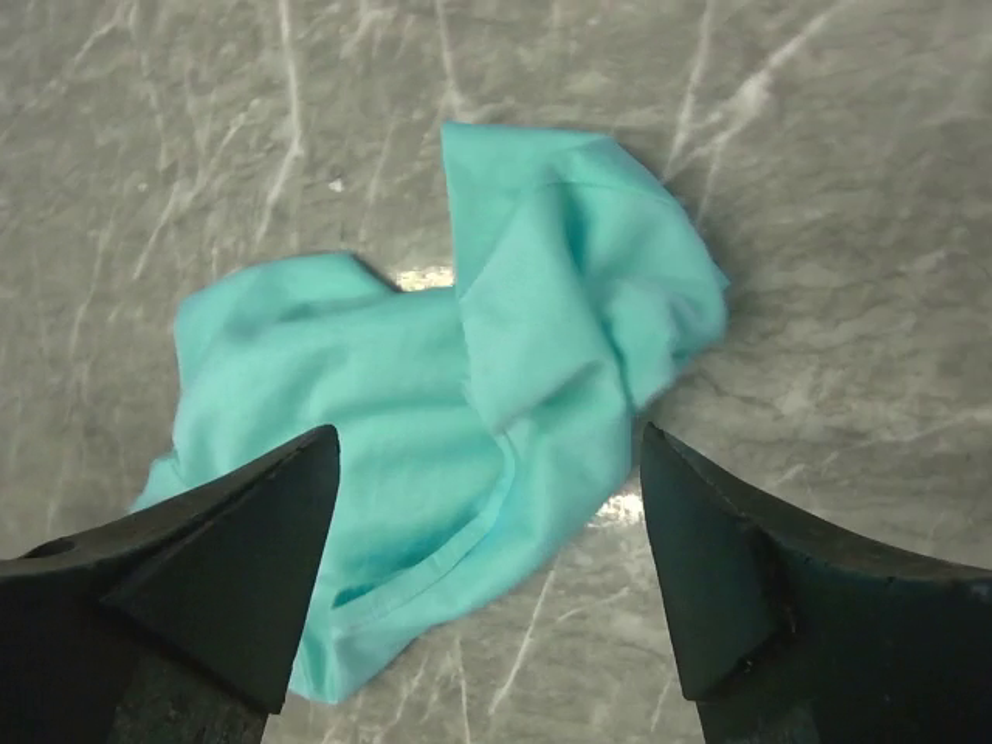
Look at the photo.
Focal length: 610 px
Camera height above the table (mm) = 299
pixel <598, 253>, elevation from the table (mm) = 42
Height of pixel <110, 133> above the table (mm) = 0
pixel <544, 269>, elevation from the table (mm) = 65
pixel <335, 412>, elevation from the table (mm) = 40
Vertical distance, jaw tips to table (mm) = 166
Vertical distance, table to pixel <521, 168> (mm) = 30
